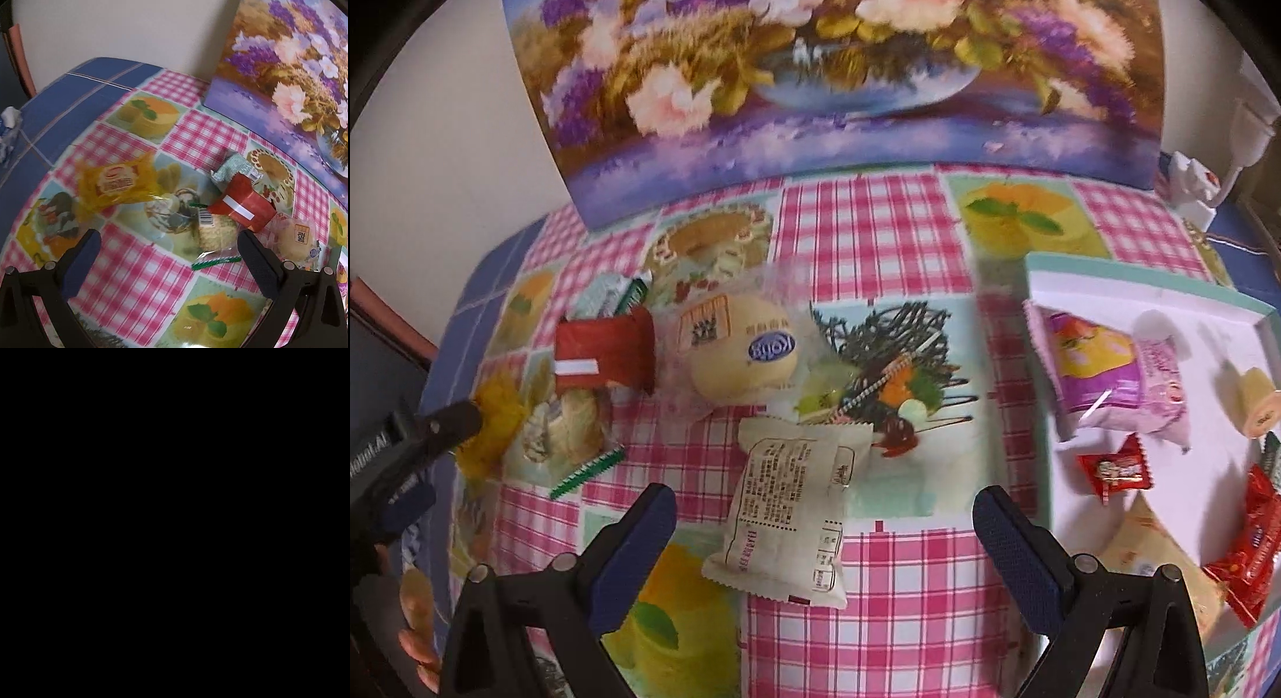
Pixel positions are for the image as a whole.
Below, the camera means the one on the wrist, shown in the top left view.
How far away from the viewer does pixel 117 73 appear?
35.3cm

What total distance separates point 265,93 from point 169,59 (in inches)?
10.59

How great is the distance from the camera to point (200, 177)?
0.745 feet

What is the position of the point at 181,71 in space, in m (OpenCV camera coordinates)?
(0.022, -0.275, 0.376)

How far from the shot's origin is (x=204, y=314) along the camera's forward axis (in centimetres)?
13.8

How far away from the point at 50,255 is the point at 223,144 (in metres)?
0.308

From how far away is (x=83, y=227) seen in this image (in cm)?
17.4

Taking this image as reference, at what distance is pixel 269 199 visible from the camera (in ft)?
0.732

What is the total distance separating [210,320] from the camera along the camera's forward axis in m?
0.134

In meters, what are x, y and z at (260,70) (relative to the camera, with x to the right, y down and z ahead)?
(0.150, -0.181, 0.214)

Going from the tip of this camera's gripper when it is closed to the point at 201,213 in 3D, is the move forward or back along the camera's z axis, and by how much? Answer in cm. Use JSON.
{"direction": "forward", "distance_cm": 5.5}

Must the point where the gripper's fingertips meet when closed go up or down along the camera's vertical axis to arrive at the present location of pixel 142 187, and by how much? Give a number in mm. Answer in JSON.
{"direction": "up", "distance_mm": 28}

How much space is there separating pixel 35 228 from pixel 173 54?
474 mm

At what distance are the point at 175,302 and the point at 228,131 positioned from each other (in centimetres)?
27.4

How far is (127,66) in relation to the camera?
382mm

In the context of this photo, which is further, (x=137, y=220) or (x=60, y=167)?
(x=60, y=167)

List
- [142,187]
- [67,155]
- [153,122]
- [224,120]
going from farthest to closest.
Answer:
[224,120] > [153,122] > [67,155] > [142,187]

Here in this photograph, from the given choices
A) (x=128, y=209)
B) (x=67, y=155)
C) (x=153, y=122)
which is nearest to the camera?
(x=128, y=209)

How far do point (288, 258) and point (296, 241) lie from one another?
2.5cm

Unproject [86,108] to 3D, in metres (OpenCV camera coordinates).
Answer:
(-0.174, -0.134, 0.278)

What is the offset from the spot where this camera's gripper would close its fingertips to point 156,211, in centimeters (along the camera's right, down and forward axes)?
(-1.6, 0.3, 6.9)

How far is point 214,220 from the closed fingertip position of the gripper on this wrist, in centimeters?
7.3

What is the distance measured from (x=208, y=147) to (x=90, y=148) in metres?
0.186

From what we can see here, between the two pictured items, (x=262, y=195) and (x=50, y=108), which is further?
(x=50, y=108)

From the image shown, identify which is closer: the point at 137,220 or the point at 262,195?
the point at 137,220

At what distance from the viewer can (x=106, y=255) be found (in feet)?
0.533

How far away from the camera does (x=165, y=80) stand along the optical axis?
34.5 centimetres
